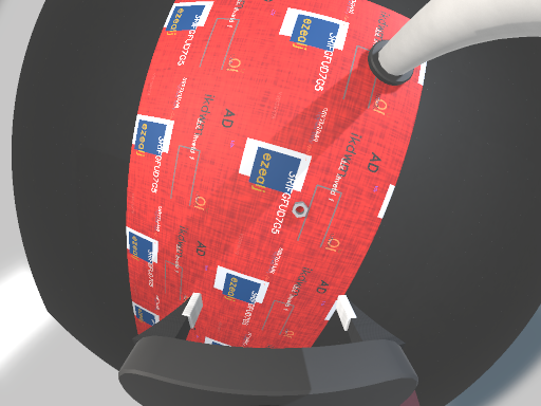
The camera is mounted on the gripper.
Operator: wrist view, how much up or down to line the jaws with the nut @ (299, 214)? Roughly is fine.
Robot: 2 mm up.
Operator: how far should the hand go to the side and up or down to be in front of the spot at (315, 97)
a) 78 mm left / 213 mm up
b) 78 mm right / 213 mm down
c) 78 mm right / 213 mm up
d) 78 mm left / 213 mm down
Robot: c) 78 mm right / 213 mm up
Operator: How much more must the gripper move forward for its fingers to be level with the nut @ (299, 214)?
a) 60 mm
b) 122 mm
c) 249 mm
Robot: c) 249 mm
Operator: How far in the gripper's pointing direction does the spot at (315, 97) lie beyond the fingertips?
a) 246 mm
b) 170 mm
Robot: a) 246 mm
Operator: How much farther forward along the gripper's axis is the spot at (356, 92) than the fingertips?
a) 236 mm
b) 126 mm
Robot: a) 236 mm
